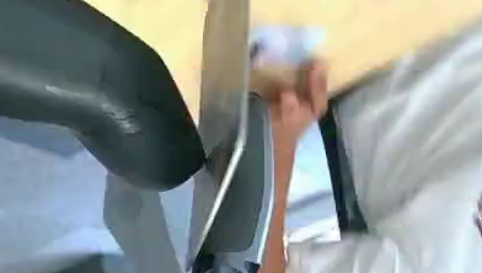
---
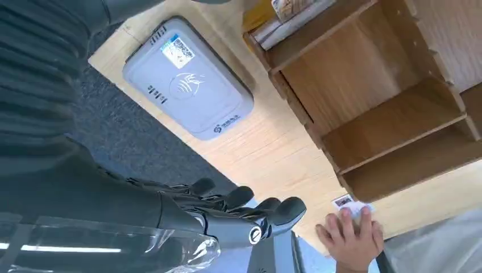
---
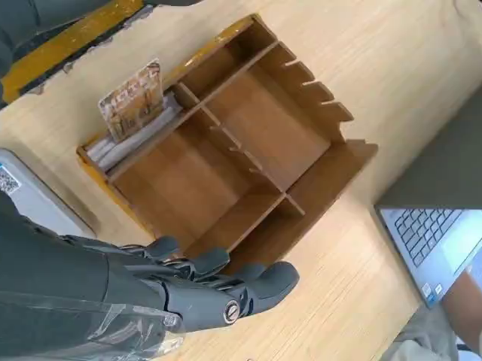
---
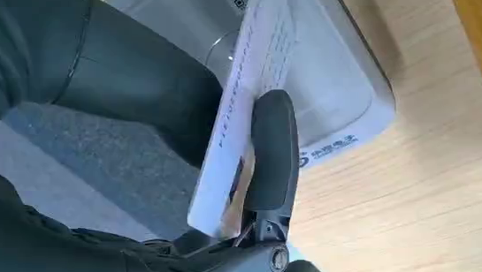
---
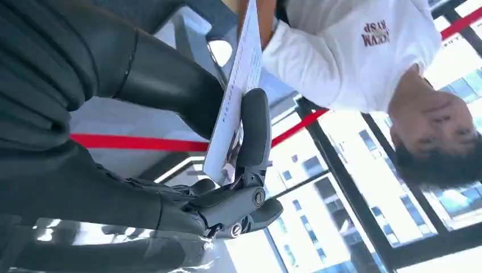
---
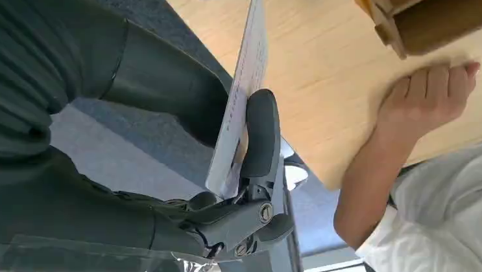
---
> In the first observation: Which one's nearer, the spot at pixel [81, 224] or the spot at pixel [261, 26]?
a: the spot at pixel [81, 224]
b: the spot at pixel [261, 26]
b
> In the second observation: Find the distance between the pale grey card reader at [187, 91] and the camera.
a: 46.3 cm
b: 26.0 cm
b
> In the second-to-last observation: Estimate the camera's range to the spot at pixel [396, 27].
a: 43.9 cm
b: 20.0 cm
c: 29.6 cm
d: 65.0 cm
d
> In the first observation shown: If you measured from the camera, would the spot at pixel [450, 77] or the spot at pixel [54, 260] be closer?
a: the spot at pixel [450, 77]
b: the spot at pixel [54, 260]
a
